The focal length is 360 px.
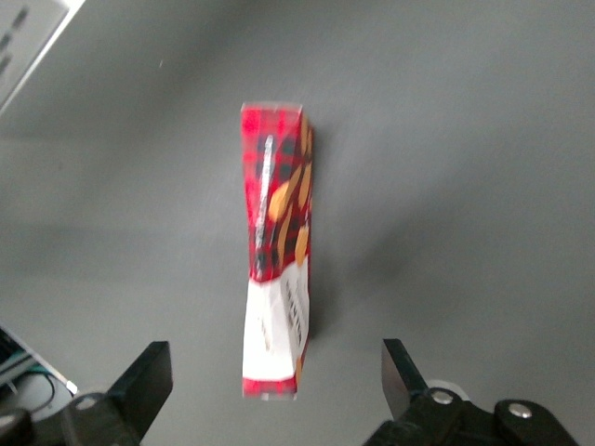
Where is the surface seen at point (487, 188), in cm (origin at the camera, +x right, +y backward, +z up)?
(17.5, -33.5, 3.7)

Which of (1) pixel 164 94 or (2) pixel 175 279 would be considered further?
(2) pixel 175 279

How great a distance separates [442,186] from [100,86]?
34.4 centimetres

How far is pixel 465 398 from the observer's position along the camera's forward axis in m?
0.364

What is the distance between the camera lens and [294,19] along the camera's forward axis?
0.329 metres

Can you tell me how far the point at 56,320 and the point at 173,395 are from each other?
0.494ft

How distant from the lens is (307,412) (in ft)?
1.244

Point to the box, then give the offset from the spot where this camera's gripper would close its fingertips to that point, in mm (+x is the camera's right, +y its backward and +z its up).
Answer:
(278, 251), offset (-4, -103, 35)

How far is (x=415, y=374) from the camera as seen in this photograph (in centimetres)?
11.7

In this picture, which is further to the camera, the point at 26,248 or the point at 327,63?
the point at 26,248

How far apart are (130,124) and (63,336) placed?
24.1cm

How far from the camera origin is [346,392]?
0.373 metres

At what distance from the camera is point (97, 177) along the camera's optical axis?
36.3 cm

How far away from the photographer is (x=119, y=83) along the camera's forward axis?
0.349 metres

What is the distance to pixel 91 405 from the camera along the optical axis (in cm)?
10.2

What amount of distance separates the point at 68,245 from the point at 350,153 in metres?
0.305

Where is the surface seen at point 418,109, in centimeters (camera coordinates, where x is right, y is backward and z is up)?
(10.9, -33.1, 10.9)

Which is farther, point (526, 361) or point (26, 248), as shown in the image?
point (26, 248)
